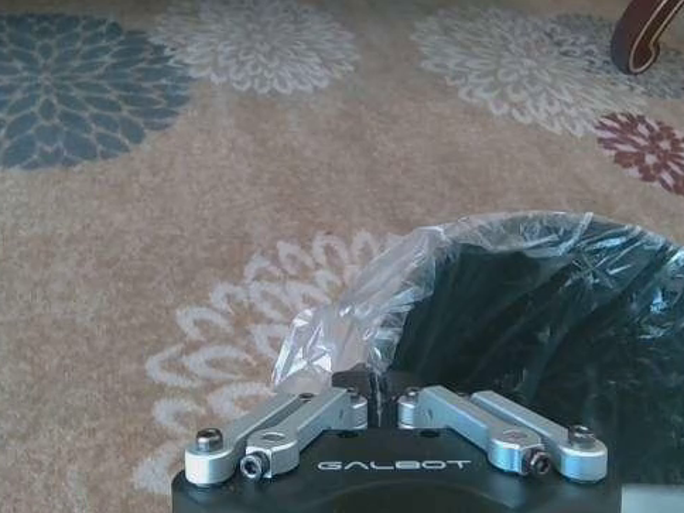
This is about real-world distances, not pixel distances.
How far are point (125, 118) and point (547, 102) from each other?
0.672 m

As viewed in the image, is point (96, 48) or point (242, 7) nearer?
point (96, 48)

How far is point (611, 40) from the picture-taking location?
1065 mm

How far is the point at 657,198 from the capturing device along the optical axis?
80.9 cm

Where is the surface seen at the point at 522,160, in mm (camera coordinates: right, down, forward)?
(264, -141, 811)

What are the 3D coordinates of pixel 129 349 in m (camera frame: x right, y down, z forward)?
(-0.191, 0.084, 0.504)

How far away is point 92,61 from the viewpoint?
2.591ft

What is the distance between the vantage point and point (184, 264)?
0.578 m

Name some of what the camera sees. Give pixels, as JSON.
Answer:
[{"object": "folded liner bag", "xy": [361, 289]}]

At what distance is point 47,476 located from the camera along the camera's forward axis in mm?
422

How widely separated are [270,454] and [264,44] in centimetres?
87.2

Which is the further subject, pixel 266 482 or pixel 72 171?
pixel 72 171

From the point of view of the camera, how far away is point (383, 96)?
0.860m

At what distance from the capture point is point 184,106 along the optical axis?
0.756 m

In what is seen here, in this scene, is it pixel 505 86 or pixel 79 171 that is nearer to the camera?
pixel 79 171

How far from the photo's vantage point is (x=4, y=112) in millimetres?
686

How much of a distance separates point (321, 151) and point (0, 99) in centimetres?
41.0

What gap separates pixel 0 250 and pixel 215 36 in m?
0.507
